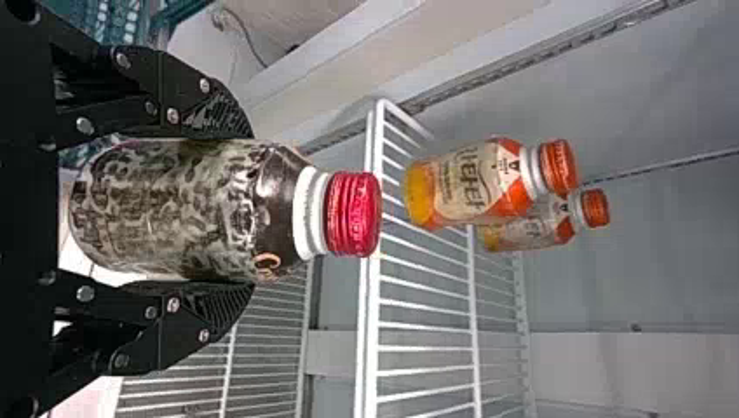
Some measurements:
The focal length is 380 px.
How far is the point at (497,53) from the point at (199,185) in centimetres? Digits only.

24.2

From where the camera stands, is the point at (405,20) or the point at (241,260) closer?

point at (241,260)

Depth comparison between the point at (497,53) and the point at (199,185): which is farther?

point at (497,53)

